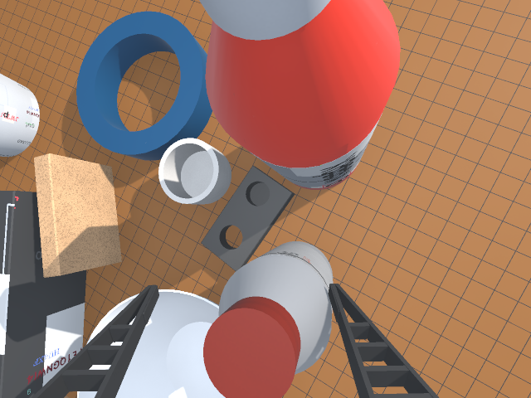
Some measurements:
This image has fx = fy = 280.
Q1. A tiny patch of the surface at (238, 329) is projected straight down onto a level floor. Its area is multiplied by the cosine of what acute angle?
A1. 0°

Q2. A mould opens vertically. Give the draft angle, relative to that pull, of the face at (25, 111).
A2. 7°

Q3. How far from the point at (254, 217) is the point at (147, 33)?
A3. 6 inches

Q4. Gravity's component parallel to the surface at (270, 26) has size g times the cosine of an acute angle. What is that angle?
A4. 0°

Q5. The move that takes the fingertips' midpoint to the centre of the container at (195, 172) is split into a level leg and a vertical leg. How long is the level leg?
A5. 3 inches

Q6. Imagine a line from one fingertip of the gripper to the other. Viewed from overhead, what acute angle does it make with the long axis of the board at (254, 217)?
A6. 54°

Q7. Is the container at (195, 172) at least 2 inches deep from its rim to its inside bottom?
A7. nope

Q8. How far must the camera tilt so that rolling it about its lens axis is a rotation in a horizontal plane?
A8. 14°

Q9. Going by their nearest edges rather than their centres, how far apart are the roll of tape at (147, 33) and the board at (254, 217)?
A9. 2 inches

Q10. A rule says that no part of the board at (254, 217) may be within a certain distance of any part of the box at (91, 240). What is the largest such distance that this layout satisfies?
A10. 3 inches

